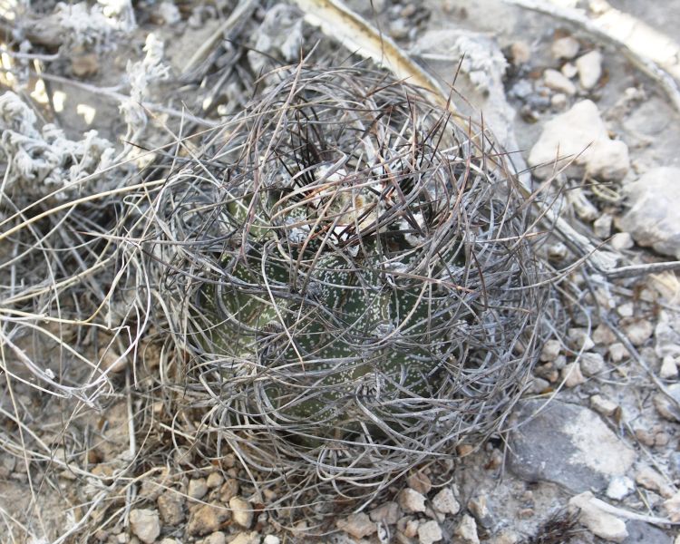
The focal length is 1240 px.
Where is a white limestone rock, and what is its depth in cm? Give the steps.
Location: (579, 146)
Edge pixels: (538, 140), (627, 153)
Size in pixels = √((627 − 538)² + (153 − 140)²) = 90 px
True size ≈ 3.8 cm
Depth = focal length × true size ÷ size in pixels = 1240 × 3.8 ÷ 90 = 52.4 cm
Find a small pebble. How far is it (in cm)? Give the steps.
Location: (357, 525)
Edge pixels: (335, 523), (377, 528)
Size in pixels = √((377 − 335)² + (528 − 523)²) = 42 px
True size ≈ 1.5 cm
Depth = focal length × true size ÷ size in pixels = 1240 × 1.5 ÷ 42 = 44.3 cm
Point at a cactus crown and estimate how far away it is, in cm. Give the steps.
Location: (351, 278)
Edge pixels: (300, 68), (398, 467)
Size in pixels = √((398 − 300)² + (467 − 68)²) = 411 px
True size ≈ 14.6 cm
Depth = focal length × true size ÷ size in pixels = 1240 × 14.6 ÷ 411 = 44.0 cm
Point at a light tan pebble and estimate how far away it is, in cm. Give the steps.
Location: (598, 519)
Edge pixels: (572, 497), (624, 539)
Size in pixels = √((624 − 572)² + (539 − 497)²) = 67 px
True size ≈ 2.4 cm
Depth = focal length × true size ÷ size in pixels = 1240 × 2.4 ÷ 67 = 44.4 cm
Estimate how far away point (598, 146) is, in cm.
51.5
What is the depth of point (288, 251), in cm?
42.8
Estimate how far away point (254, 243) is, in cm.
44.3
